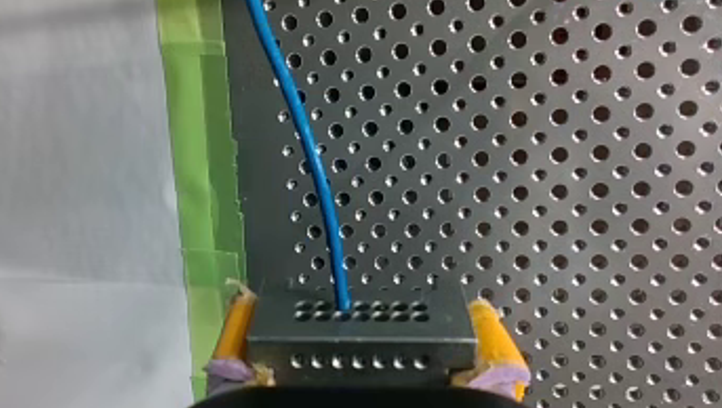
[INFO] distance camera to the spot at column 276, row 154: 0.373 m
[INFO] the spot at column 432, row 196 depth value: 0.358 m
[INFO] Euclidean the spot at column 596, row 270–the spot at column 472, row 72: 0.128 m
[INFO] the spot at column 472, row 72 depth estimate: 0.336 m
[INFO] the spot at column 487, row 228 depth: 0.359 m
